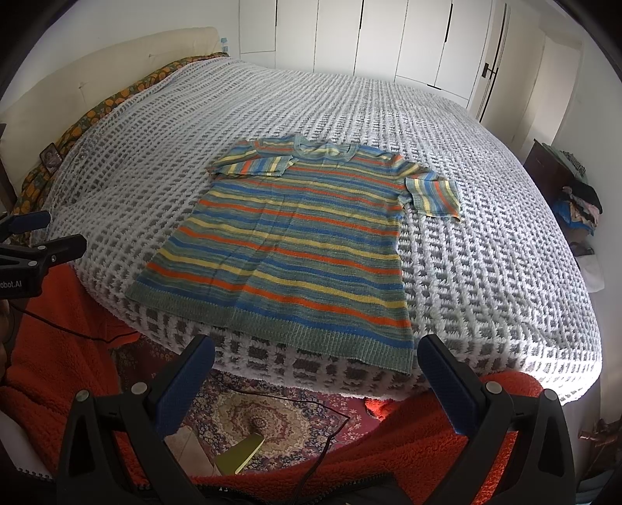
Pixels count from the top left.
Depth to the surface at (304, 134), please. Tell me briefly.
Answer: Around 0.663 m.
What depth would a depth sensor at the camera report for the surface at (253, 155)? Tell me briefly.
Answer: About 0.554 m from the camera.
Which is the more distant of the surface at (291, 116) and the surface at (317, 238)? Tell me briefly.
Answer: I think the surface at (291, 116).
